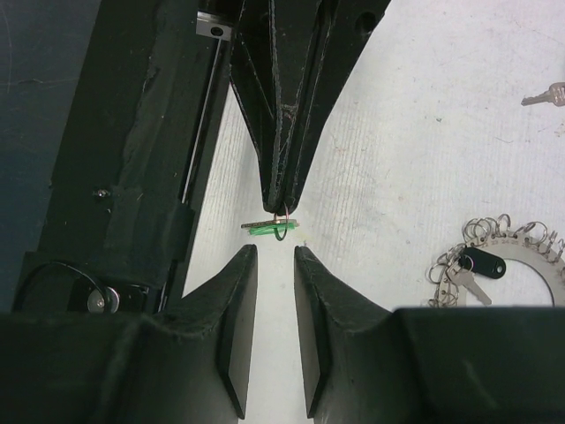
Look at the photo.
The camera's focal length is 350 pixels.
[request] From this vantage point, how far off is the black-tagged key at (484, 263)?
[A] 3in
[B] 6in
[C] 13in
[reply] [C] 13in
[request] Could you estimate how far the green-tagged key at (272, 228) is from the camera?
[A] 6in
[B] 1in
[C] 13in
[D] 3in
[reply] [A] 6in
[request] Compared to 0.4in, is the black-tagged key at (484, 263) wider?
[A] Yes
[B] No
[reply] [A] Yes
